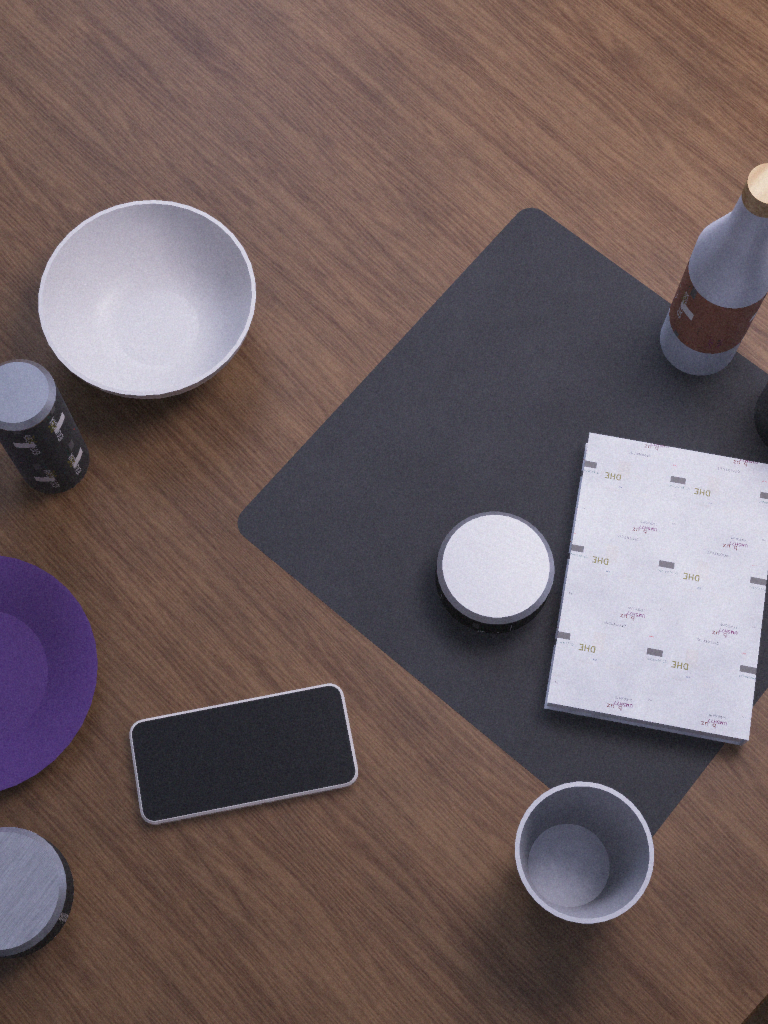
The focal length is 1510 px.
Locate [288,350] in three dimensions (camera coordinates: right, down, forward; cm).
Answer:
(-7.5, -12.6, 117.5)

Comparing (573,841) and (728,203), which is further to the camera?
(728,203)

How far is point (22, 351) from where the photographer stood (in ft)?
3.851

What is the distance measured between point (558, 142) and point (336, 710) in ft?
1.661

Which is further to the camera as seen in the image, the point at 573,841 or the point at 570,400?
the point at 570,400

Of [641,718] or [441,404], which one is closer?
[641,718]

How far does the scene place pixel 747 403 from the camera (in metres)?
1.161

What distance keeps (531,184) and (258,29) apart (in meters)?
0.271

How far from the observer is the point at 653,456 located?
3.685ft

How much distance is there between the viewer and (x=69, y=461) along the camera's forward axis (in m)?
1.094

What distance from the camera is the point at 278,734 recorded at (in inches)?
42.06

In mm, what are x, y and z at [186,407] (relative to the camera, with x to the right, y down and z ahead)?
(-152, -80, 1159)

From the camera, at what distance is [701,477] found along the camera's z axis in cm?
111.8

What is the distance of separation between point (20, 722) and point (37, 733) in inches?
0.70

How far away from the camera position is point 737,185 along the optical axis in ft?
4.017

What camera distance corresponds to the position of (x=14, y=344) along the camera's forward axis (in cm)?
117.6

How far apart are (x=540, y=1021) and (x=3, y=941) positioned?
36.2cm
